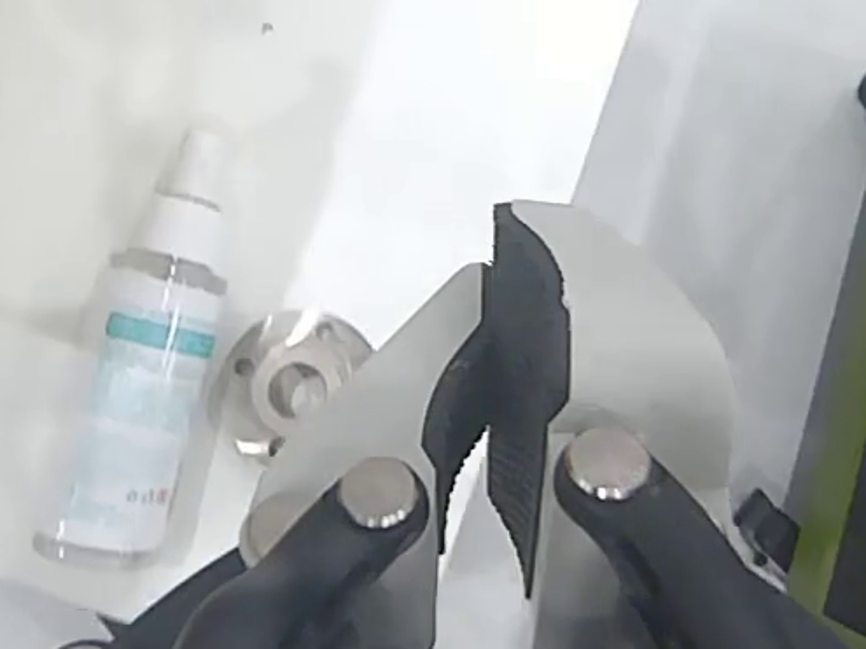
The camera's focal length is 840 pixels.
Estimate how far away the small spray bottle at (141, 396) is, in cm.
27.0
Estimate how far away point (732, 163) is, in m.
1.02
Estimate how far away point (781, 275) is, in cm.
101.6
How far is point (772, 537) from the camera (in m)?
0.89
